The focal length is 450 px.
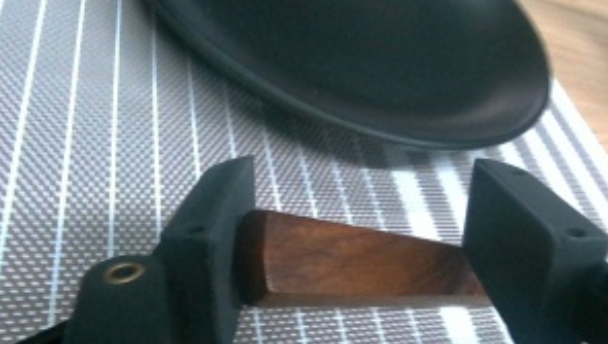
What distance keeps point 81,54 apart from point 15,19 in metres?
0.025

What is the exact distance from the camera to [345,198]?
16.2 cm

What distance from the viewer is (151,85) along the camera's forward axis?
6.39 inches

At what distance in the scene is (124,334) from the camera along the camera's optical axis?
0.184 feet

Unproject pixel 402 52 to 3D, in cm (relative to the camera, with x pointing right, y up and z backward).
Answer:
(4.9, 5.9, -21.8)

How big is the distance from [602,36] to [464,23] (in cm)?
18.6

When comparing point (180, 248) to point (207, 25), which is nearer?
point (180, 248)

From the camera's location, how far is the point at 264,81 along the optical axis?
14.9 centimetres

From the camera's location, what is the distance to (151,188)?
0.138m

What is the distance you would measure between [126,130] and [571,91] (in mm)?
263

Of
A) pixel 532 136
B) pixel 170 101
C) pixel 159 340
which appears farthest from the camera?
pixel 532 136

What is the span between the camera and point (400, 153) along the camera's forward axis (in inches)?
7.33

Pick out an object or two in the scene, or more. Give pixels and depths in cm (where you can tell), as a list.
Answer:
- black plate (339, 25): 21.3 cm
- brown wooden handle (349, 266)

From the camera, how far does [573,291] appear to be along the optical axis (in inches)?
2.94

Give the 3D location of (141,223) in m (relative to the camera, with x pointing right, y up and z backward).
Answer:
(-0.047, -0.015, -0.131)

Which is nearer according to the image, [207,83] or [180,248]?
[180,248]

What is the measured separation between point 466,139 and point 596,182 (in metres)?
0.110

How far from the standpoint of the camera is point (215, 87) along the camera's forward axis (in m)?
0.172
